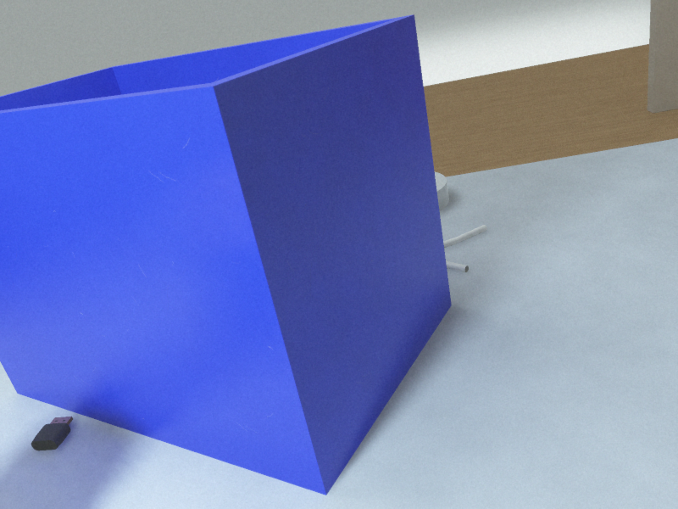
The depth at the spot at pixel (123, 125) is 0.257m.
Between the spot at pixel (569, 206) and the plug at (52, 434), the more distant from the lens is the spot at pixel (569, 206).
The offset in depth of the spot at pixel (264, 426) relative to the spot at pixel (155, 145) is 0.059m.
Of the spot at pixel (339, 79) and the spot at pixel (122, 422), nearest the camera position is the spot at pixel (339, 79).
The photo places the spot at pixel (4, 315) at a depth of 0.411m.
Going straight from the plug at (52, 434) to the spot at pixel (122, 422) covers 0.047m.
The actual distance between the spot at pixel (155, 145) and the spot at pixel (264, 426) is close to 0.158m.
